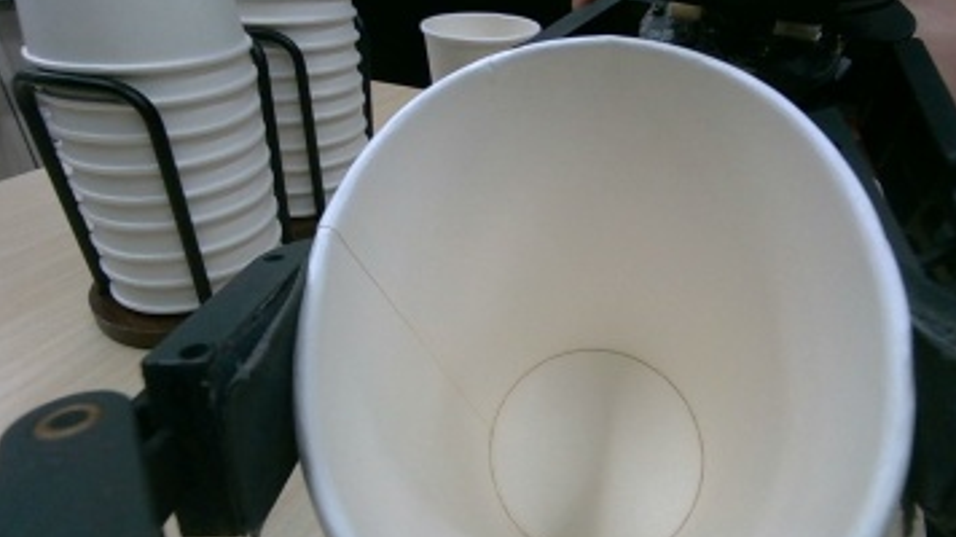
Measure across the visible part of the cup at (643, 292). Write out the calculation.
Actual span ≈ 7.4 cm
Edges: (307, 292), (903, 292)
Span in pixels = 903 − 307 = 596 px
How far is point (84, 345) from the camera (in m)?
0.281
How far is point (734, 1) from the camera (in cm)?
13.0
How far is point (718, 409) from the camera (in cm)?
10.9
